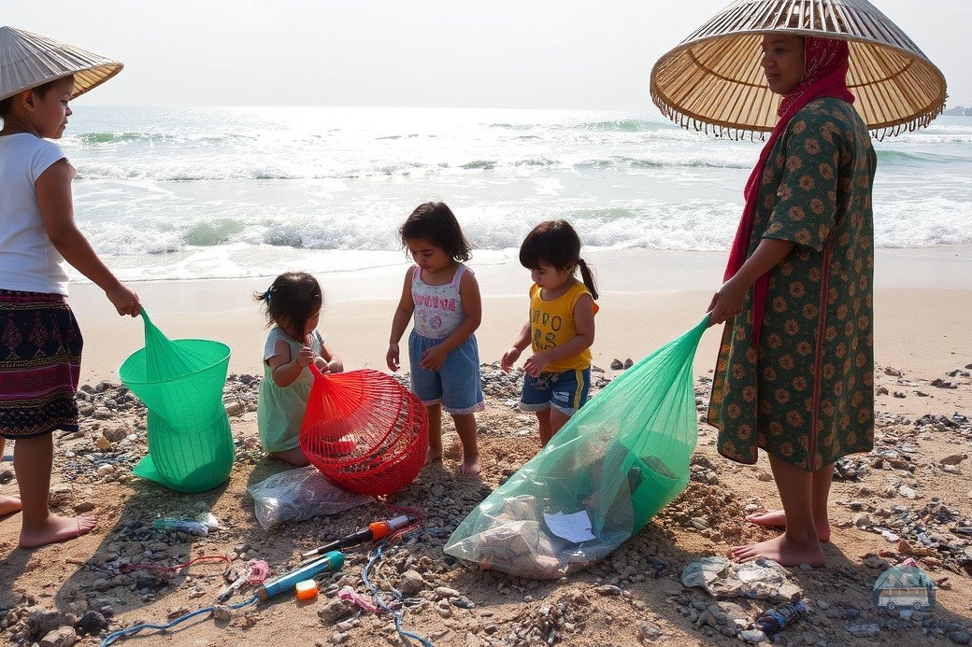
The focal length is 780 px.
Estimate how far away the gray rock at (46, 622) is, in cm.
251.2
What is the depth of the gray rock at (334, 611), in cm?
253.1
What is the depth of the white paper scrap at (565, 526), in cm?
277.3
